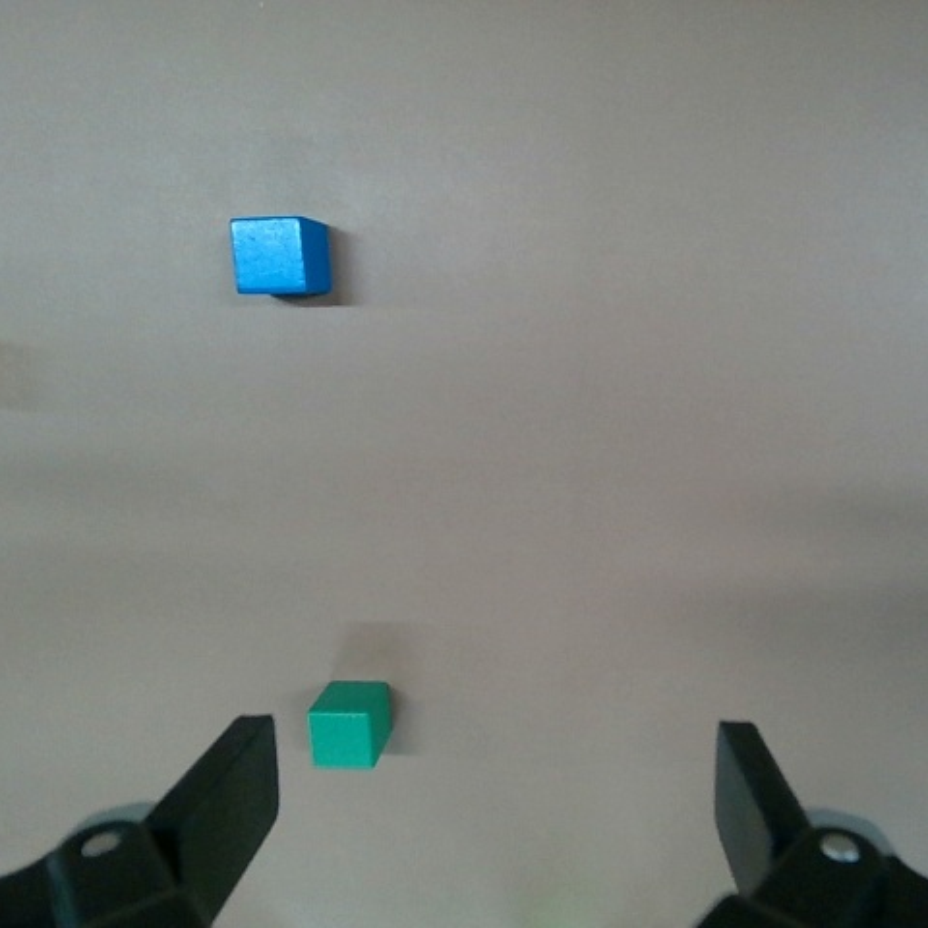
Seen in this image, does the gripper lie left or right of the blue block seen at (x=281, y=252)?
Right
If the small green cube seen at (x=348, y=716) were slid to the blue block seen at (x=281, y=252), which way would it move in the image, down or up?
Up
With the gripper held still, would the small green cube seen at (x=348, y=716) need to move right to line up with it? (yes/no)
Yes
